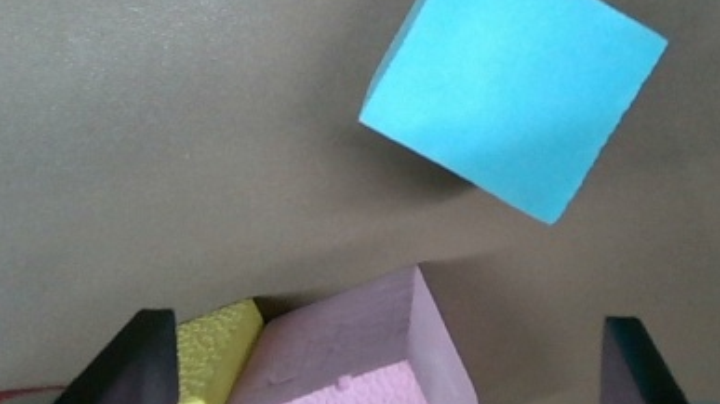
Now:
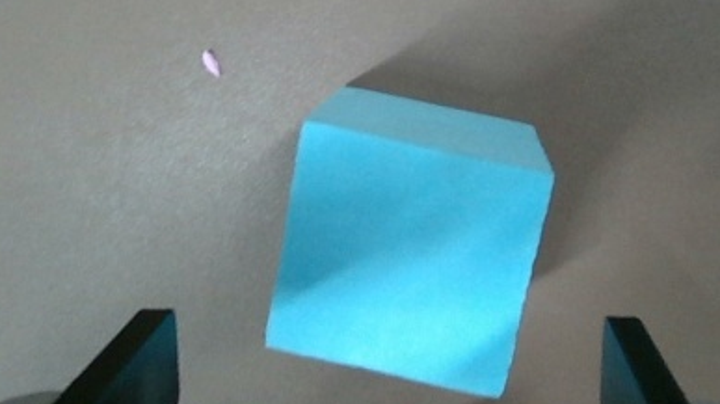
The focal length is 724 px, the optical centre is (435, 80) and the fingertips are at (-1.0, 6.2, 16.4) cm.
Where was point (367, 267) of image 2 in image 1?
[478, 75]
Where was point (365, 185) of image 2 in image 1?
[501, 2]
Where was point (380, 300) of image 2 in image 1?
[478, 109]
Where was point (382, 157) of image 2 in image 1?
out of view
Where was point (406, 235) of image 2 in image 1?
[523, 56]
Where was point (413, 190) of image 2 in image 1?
[545, 18]
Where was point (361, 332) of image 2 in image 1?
[451, 132]
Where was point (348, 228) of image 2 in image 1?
[473, 36]
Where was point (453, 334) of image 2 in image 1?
[532, 157]
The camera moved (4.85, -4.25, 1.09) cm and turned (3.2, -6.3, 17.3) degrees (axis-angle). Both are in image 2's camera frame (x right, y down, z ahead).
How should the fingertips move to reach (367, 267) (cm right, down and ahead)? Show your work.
Same point in image 1: (478, 75)
Lens distortion: small
With the camera's turn undone = (478, 75) rotated by (-3.2, 6.3, -17.3) degrees = (560, 90)
Parallax in x = 560 - 367 = 193 px
Pixels from centre = 560 - 435 = 125 px
Depth = (focal length · move right - pixels from centre · move ahead) / parallax = (724 · 4.85 - 125 · 1.09) / 193 = (3511.4 - 136.25) / 193 = 3375.15 / 193 = 17.5 cm
Right of the camera = (x - centre x) · depth / focal length = (367 - 435) · 17.5 / 724 = -1.6 cm
Down from the camera = (y - centre y) · depth / focal length = (267 - 80) · 17.5 / 724 = 4.5 cm
Offset = (right, down, depth) - fingertips = (-1.6, 4.5, 17.5) - (-1.0, 6.2, 16.4) = (-0.6, -1.7, 1.1) cm
Is that point where the fingertips would close? maybe
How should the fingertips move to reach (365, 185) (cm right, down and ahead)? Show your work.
Same point in image 1: (501, 2)
Lens distortion: small
With the camera's turn undone = (501, 2) rotated by (-3.2, 6.3, -17.3) degrees = (560, 13)
Parallax in x = 560 - 365 = 195 px
Pixels from centre = 560 - 435 = 125 px
Depth = (focal length · move right - pixels from centre · move ahead) / parallax = (724 · 4.85 - 125 · 1.09) / 195 = (3511.4 - 136.25) / 195 = 3375.15 / 195 = 17.3 cm
Right of the camera = (x - centre x) · depth / focal length = (365 - 435) · 17.3 / 724 = -1.7 cm
Down from the camera = (y - centre y) · depth / focal length = (185 - 80) · 17.3 / 724 = 2.5 cm
Offset = (right, down, depth) - fingertips = (-1.7, 2.5, 17.3) - (-1.0, 6.2, 16.4) = (-0.7, -3.7, 0.9) cm
Is that point where the fingertips would close? no
